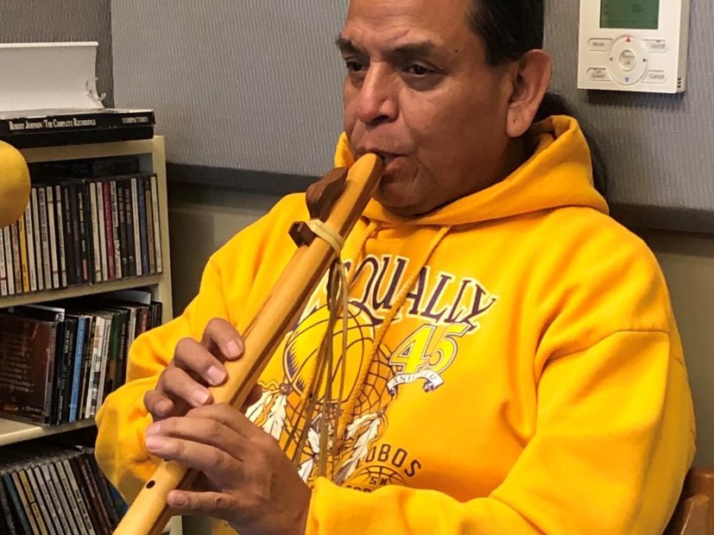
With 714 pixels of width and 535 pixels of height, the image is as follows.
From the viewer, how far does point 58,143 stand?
157 centimetres

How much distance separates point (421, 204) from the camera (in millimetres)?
1181

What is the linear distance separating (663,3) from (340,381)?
51 centimetres

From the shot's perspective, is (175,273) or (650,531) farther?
(175,273)

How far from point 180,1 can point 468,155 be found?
714 mm

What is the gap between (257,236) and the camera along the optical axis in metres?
1.34

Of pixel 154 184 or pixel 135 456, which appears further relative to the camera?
pixel 154 184

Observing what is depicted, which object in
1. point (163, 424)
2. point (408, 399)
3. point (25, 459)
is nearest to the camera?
point (163, 424)

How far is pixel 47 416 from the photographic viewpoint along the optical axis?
5.36 feet

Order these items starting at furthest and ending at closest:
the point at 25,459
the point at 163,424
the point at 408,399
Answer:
the point at 25,459, the point at 408,399, the point at 163,424

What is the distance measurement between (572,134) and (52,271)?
81cm

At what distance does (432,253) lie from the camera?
1177 mm

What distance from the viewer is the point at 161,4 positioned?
172cm

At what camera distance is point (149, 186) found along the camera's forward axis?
5.58 feet

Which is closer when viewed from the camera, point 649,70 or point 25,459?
point 649,70

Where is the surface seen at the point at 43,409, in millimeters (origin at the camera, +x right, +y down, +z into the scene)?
(-448, 203, 1636)

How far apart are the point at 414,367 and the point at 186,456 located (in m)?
0.31

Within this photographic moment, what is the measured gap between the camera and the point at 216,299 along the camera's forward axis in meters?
1.33

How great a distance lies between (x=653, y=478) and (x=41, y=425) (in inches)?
37.8

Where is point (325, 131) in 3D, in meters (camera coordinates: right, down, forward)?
(-0.04, -0.18, 1.52)

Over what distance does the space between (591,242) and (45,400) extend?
34.8 inches

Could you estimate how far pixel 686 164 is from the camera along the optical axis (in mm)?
1197

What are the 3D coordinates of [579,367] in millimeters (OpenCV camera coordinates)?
(199, 89, 1014)
